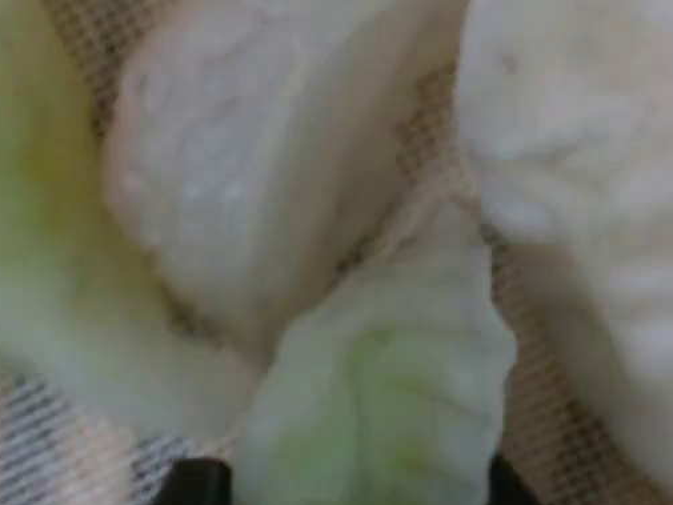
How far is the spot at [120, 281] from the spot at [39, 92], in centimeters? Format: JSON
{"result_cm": 1.9}
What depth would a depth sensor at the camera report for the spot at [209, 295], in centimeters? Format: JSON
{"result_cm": 11.0}
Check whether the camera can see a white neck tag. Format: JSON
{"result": false}
